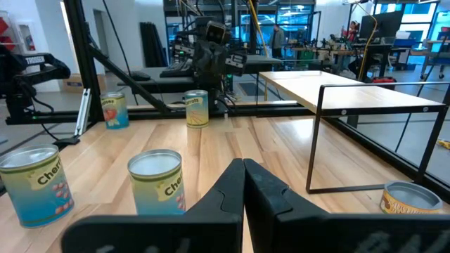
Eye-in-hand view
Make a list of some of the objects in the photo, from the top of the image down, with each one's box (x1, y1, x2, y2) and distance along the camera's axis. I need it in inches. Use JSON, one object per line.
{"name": "black computer monitor", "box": [359, 11, 403, 39], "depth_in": 143.0}
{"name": "wooden shelf", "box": [259, 71, 442, 113], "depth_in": 18.8}
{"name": "tomato can", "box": [101, 92, 129, 129], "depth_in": 25.1}
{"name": "tomato can", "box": [0, 145, 74, 228], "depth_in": 11.6}
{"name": "tomato can", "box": [128, 149, 186, 215], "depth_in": 10.2}

